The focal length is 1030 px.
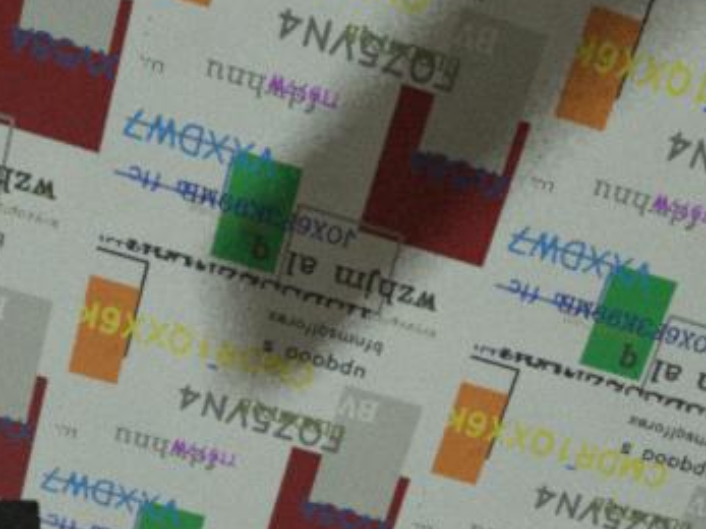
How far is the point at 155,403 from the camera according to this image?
144 millimetres

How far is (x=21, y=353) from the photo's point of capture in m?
0.14

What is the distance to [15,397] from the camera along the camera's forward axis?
0.14 meters

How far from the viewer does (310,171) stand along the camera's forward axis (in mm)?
135

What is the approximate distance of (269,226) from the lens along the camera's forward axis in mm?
137

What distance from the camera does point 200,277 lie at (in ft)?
0.46

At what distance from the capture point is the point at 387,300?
139mm
